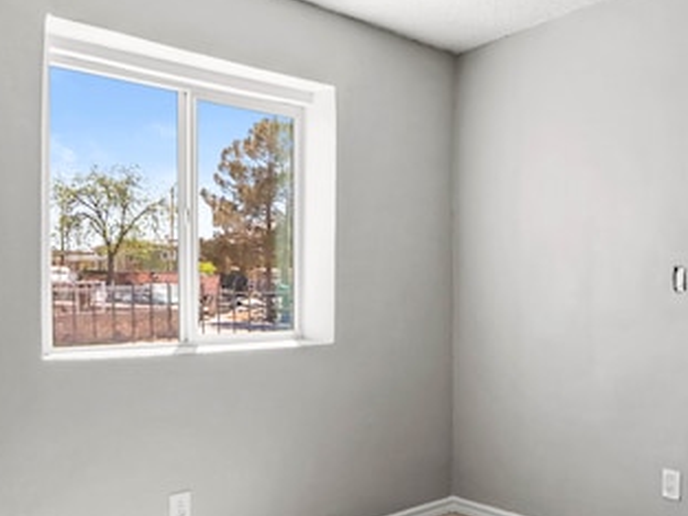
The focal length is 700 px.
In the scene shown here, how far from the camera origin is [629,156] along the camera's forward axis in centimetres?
284

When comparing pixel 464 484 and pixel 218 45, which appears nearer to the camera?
pixel 218 45

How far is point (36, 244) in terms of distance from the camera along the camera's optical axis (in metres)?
2.44

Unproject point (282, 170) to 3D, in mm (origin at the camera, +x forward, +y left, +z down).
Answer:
(3299, 269, -397)

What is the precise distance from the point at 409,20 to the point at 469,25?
0.28 metres

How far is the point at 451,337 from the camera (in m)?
3.64

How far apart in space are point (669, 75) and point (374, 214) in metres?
1.41

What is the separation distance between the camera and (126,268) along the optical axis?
9.25ft

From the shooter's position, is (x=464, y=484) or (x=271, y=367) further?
(x=464, y=484)

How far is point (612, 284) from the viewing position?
9.48 ft

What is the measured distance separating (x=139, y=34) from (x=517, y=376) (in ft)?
7.13

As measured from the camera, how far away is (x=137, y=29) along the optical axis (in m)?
2.67

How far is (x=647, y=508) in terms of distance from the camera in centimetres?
269

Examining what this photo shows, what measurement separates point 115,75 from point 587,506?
8.60ft

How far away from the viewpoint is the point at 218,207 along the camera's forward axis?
308 centimetres

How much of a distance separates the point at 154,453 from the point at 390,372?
1182mm

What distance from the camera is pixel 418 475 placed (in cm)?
345

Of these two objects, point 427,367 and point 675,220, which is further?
point 427,367

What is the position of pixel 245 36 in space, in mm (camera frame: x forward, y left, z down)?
(2947, 384, -888)

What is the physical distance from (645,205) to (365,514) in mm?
1874

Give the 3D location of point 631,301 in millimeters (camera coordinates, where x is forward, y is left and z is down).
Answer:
(2806, -1206, 184)
